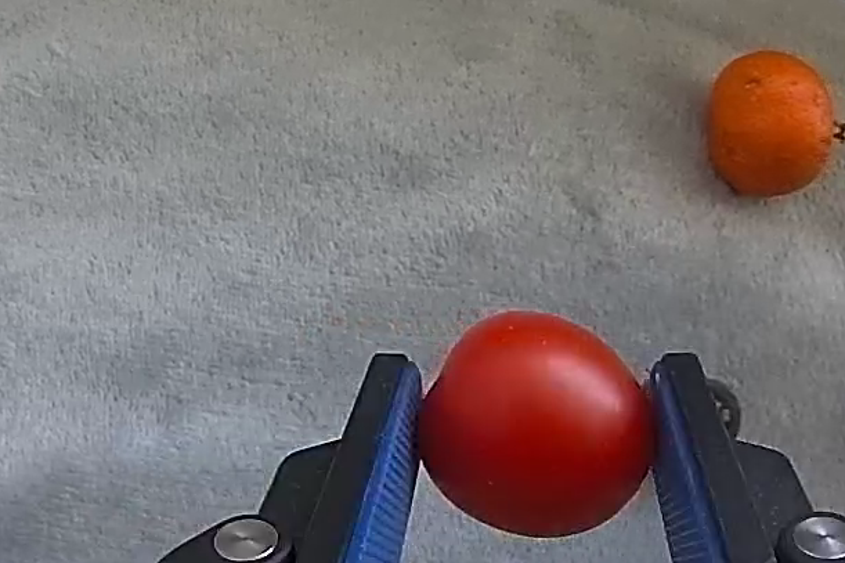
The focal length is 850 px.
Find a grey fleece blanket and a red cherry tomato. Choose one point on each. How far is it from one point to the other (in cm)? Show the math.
Grey fleece blanket: at (278, 91), depth ≈ 18.9 cm
Red cherry tomato: at (533, 415), depth ≈ 10.1 cm
Difference across the image ≈ 7.5 cm
Depth difference = 18.9 - 10.1 = 8.8 cm
Distance = sqrt(difference across the image^2 + depth difference^2) = sqrt(7.5^2 + 8.8^2) = 11.6 cm
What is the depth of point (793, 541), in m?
0.073
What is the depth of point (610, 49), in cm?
22.4
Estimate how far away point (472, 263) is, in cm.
18.6
